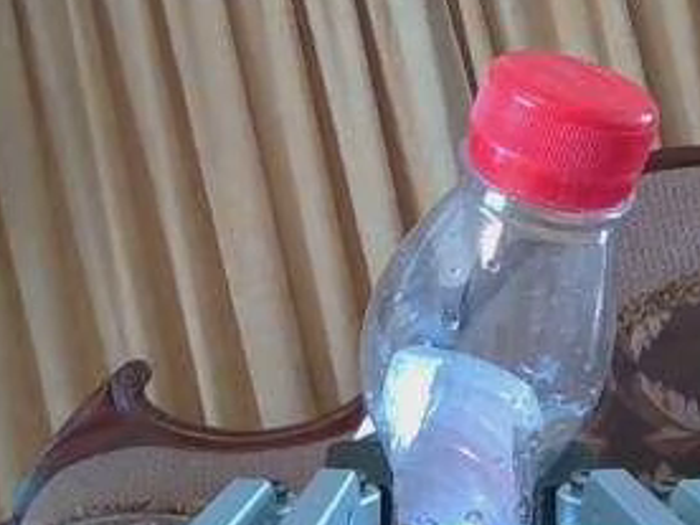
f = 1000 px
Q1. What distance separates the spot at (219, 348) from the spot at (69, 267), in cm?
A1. 43.3 cm

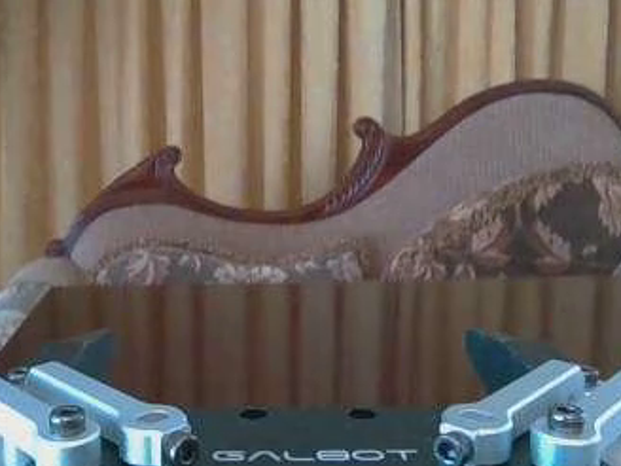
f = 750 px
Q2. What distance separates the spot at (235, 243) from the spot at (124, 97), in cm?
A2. 81.5 cm

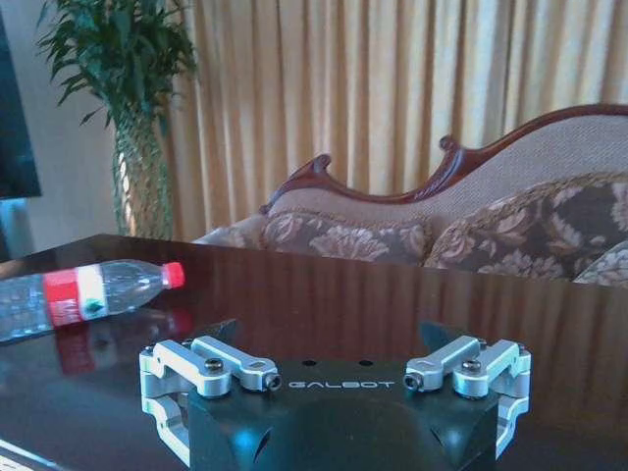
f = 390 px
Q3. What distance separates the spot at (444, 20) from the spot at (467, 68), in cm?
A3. 26.8 cm

